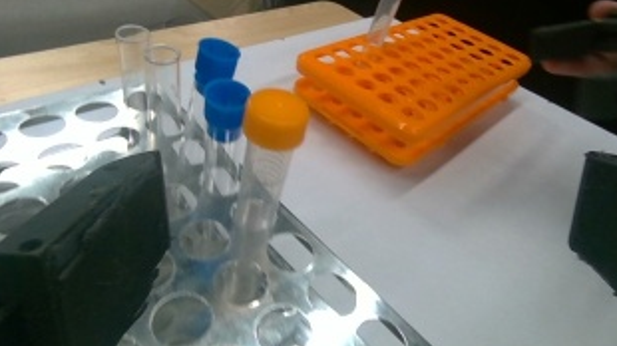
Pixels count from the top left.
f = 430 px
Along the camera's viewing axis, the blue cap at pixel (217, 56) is 0.16 m out.
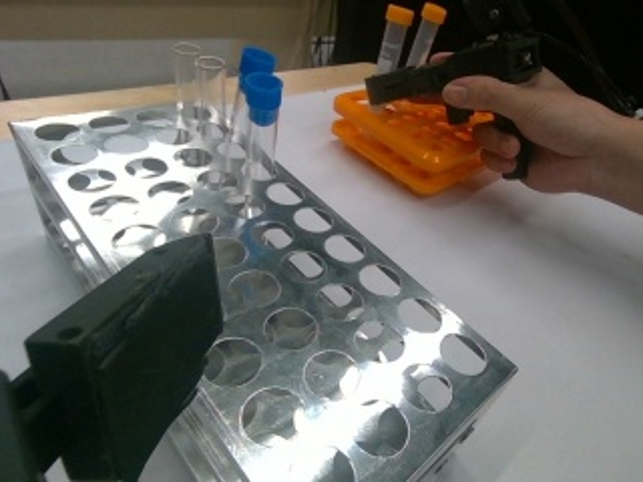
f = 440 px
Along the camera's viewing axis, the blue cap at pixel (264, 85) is 0.20 m out.
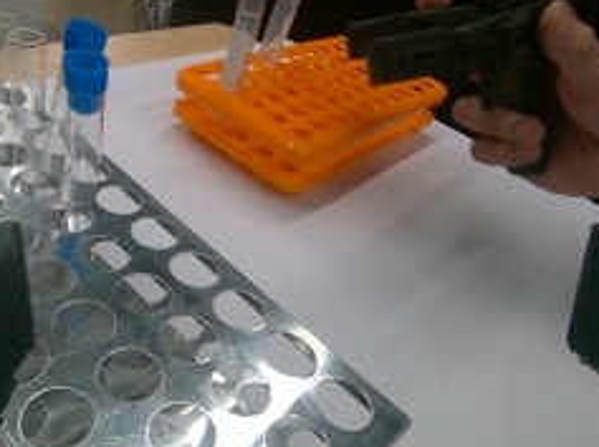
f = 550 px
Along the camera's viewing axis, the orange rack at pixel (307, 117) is 0.38 m out.
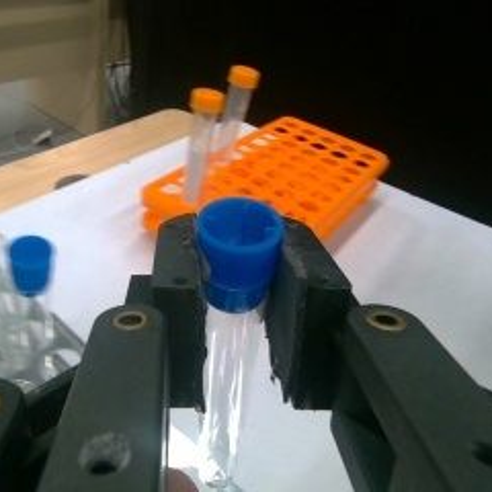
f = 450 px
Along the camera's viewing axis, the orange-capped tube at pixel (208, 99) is 0.29 m out.
